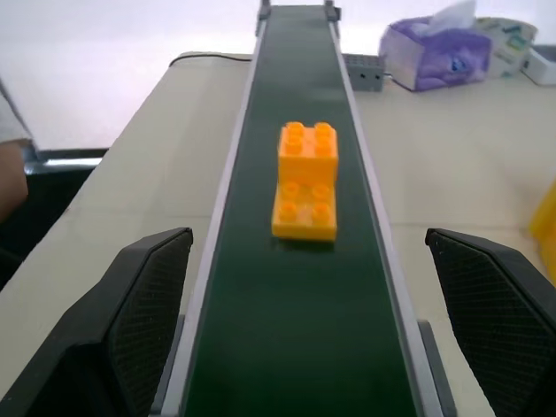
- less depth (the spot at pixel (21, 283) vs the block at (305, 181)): block at (305, 181)
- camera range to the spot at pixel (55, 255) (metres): 0.264
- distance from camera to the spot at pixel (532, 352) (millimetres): 60
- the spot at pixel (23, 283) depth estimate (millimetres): 244
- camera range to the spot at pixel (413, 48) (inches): 17.8
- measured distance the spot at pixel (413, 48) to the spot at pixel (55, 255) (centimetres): 46.4
